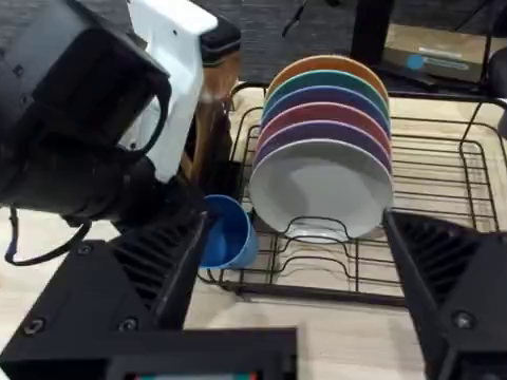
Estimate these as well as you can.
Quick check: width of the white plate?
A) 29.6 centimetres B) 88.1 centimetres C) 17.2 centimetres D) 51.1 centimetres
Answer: C
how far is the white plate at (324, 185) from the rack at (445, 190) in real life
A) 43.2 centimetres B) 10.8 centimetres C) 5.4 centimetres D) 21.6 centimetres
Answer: D
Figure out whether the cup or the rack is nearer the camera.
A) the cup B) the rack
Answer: A
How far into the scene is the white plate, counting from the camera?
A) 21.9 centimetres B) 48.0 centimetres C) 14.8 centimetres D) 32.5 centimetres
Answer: B
